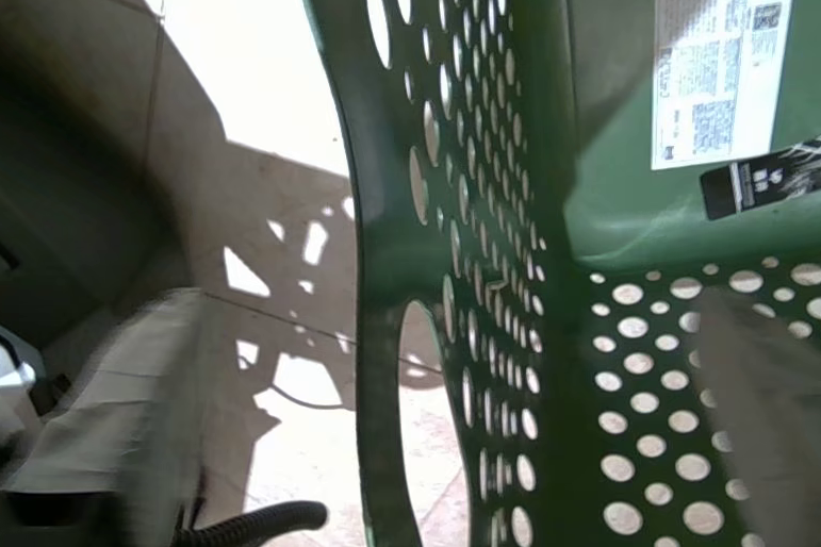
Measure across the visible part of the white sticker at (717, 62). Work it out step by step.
True size ~ 6.2 cm
Opposite edges: (655, 61), (782, 64)
Size in pixels = sqrt((782 - 655)**2 + (64 - 61)**2) = 127 px
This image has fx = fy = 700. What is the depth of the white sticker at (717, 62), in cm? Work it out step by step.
Distance from the camera = focal length * true size / size in pixels = 700 * 6.2 / 127 = 34.2 cm
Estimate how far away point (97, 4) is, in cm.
43.4
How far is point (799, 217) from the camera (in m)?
0.38
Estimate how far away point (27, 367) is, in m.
0.31
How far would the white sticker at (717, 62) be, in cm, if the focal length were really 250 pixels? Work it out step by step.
Distance from the camera = focal length * true size / size in pixels = 250 * 6.2 / 127 = 12.2 cm
